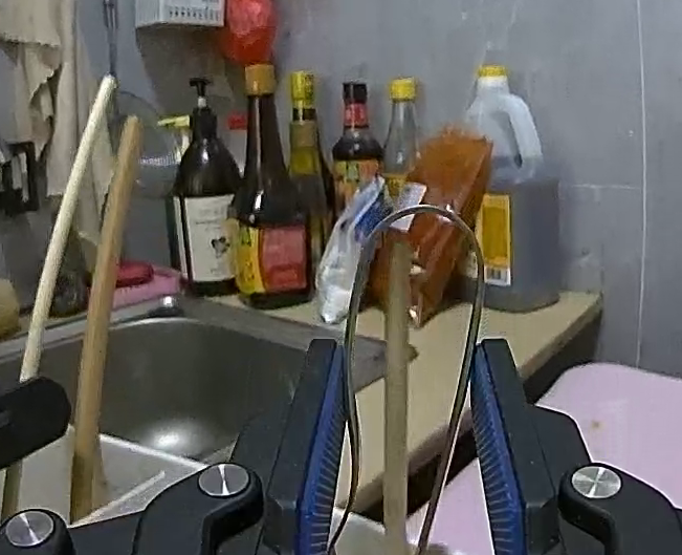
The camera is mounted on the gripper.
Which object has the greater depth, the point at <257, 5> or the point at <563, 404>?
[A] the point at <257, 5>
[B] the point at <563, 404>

[A] the point at <257, 5>

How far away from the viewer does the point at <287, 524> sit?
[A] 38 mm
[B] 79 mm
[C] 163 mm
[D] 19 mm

[B] 79 mm

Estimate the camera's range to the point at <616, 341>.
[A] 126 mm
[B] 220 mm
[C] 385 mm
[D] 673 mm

[D] 673 mm

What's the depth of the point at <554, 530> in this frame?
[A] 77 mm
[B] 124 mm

[A] 77 mm

